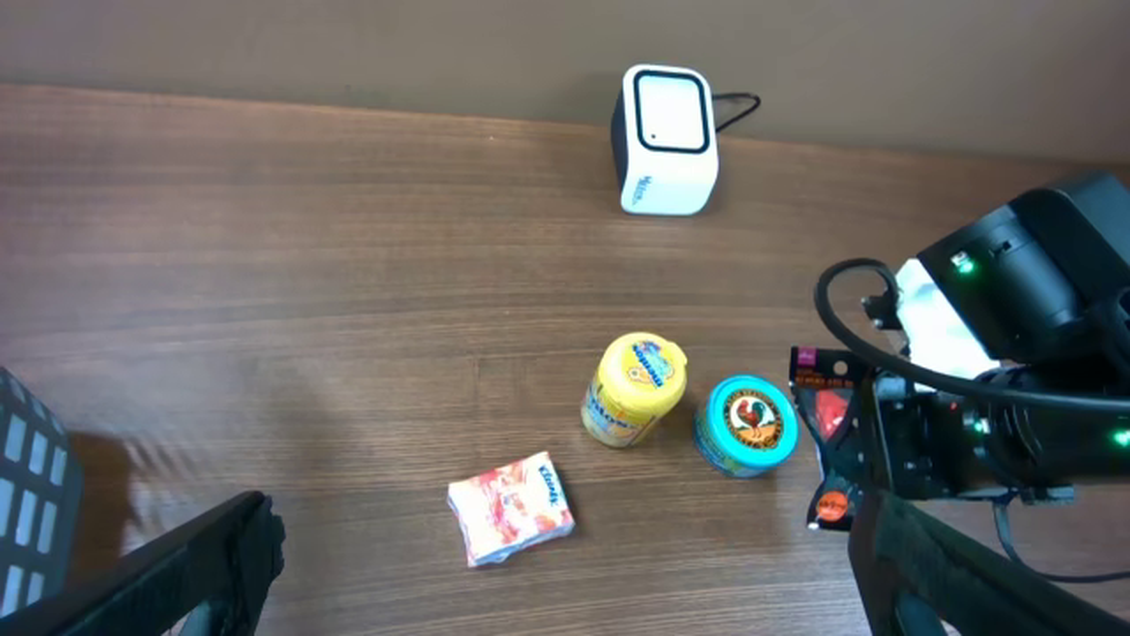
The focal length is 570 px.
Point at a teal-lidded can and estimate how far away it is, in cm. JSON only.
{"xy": [747, 433], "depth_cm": 42.3}
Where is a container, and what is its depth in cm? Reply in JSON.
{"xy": [638, 386], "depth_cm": 36.5}
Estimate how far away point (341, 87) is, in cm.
56.8
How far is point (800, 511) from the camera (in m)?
0.438
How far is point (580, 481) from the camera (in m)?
0.420
